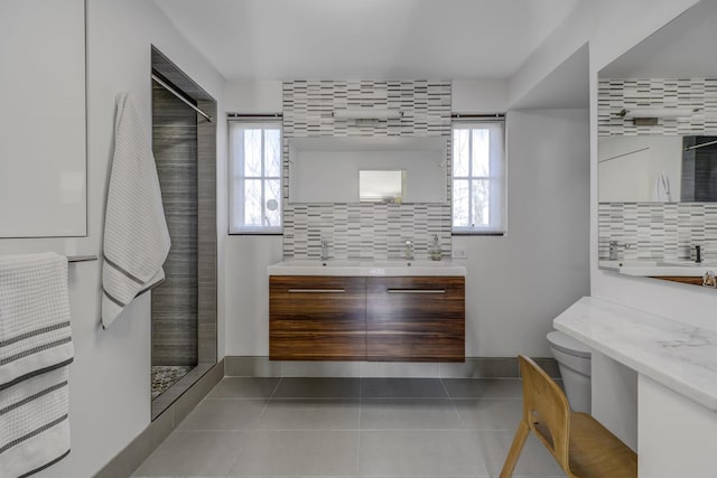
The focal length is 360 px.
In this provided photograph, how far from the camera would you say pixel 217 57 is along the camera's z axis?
253 cm

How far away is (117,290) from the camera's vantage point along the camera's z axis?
1.54 m

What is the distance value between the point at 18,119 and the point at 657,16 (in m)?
2.32

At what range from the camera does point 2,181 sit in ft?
3.69

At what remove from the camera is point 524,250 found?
292 centimetres

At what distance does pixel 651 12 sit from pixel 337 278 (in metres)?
1.96

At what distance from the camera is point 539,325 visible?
2.92 m

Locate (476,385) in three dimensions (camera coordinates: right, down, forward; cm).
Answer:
(91, 113, 276)

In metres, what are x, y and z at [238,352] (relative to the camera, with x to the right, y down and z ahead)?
(-0.99, 0.93, 2.96)

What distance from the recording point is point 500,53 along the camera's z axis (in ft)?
8.04

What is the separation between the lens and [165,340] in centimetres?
279

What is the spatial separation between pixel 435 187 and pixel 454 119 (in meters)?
0.59

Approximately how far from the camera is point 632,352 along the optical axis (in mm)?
1030

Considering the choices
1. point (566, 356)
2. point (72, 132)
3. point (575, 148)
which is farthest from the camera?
point (575, 148)

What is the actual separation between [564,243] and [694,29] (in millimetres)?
1895

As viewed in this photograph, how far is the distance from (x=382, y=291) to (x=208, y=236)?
140cm

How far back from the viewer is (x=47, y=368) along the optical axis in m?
1.11

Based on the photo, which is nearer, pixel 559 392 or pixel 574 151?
pixel 559 392

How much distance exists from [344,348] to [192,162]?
1.81 metres

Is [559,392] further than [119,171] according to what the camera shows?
No

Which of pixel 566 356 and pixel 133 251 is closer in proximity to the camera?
pixel 133 251

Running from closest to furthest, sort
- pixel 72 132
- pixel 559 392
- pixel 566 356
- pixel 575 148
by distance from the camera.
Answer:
pixel 559 392 < pixel 72 132 < pixel 566 356 < pixel 575 148

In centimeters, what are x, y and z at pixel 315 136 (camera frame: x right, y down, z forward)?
(-35, -84, 293)
